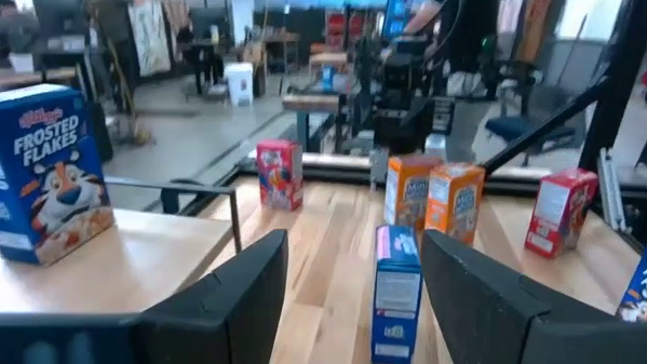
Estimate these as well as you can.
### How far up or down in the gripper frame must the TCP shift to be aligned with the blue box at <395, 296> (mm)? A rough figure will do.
147 millimetres down

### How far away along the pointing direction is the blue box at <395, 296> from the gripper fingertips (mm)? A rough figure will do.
166 millimetres

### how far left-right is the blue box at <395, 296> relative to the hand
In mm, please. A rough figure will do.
51 millimetres to the right

